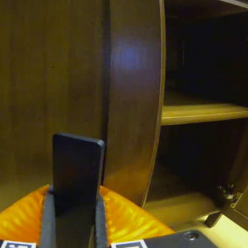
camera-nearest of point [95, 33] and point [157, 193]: Point [95, 33].
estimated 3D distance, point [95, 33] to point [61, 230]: 16cm.
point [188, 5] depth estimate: 37cm.
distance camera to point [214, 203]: 49cm.
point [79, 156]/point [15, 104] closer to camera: Point [79, 156].
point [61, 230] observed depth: 13cm.
